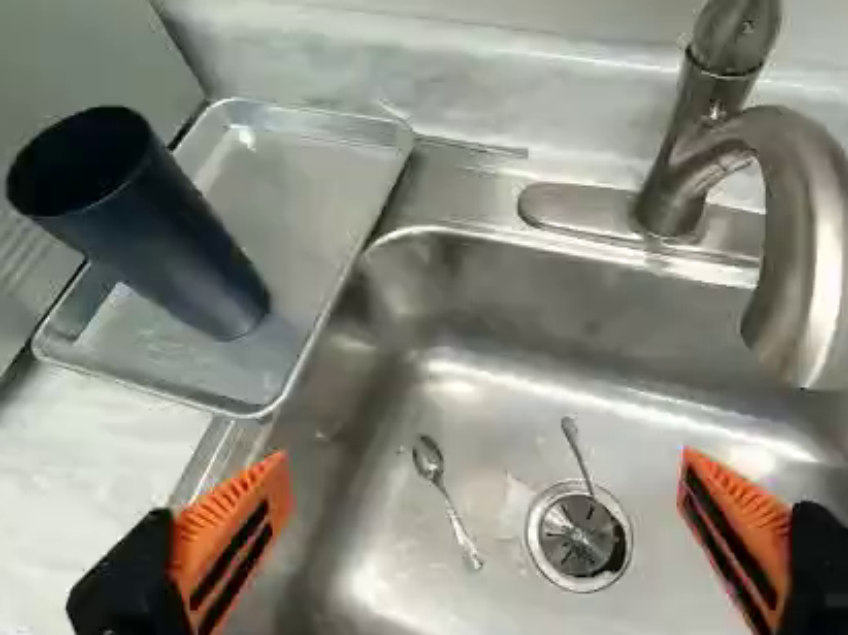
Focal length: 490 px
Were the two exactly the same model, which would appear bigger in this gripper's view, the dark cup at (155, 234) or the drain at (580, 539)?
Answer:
the dark cup
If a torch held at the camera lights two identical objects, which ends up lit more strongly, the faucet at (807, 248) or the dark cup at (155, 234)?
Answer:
the faucet
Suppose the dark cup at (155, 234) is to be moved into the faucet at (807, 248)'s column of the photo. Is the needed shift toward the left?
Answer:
no
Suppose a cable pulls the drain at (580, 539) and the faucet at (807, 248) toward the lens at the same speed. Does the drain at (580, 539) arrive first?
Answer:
no
